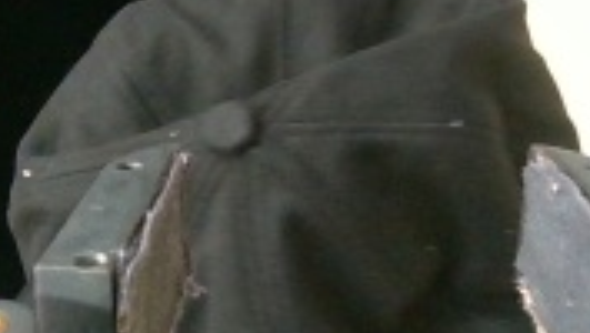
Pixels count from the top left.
### Tell me which of the cap seen at (335, 254) and the point at (101, 318) is more distant from the lens.
the cap seen at (335, 254)

### is the camera less than 7 in away from the point at (411, 314)
Reply YES or NO.
NO

### Say the depth of the point at (358, 108).
9.3 in

### Looking at this photo, what's the depth of the point at (295, 214)?
9.1 in

### What depth would a depth sensor at the camera report for the point at (545, 104)?
10.3 in

